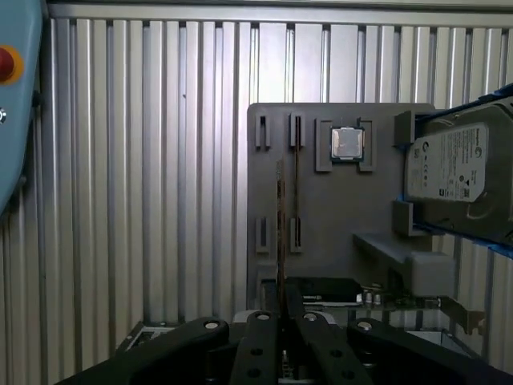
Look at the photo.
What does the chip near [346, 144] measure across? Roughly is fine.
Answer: About 0.03 m
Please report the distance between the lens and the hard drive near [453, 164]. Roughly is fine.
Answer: About 0.26 m
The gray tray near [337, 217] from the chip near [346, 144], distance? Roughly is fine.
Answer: About 0.08 m
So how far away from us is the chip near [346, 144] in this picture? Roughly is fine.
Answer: About 0.33 m
